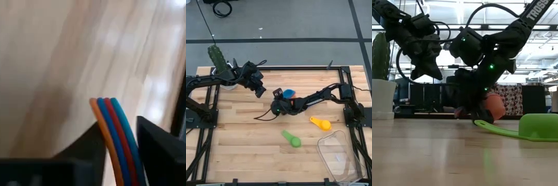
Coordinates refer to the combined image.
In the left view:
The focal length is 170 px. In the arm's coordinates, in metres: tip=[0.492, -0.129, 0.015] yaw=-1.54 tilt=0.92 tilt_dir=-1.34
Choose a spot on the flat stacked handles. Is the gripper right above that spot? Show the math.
Flat stacked handles: at (113, 134)
Spot straight below the gripper: (99, 116)
Error right in the picture ≈ -0.026 m (measured parallel to the ground, though from here the point appears right of the landing spot)
Error up in the picture ≈ 0.004 m
Picture right, in the arm's axes = (cos(yaw), sin(yaw)) = (cos(-1.54), sin(-1.54)) = (0.031, -1.000)
Picture up, in the arm's axes = (-sin(yaw), cos(yaw)) = (1.000, 0.031)
Move = error right * picture right + error up * picture up = -0.026 * (0.031, -1.000) + 0.004 * (1.000, 0.031) = (0.003, 0.026) m
New position = tip + move = (0.492, -0.129) + (0.003, 0.026) = (0.495, -0.103) m
Length of the move = sqrt(0.003^2 + 0.026^2) = 0.026 m
Lined up (within 0.02 m)? 0.026 >= 0.02, so no
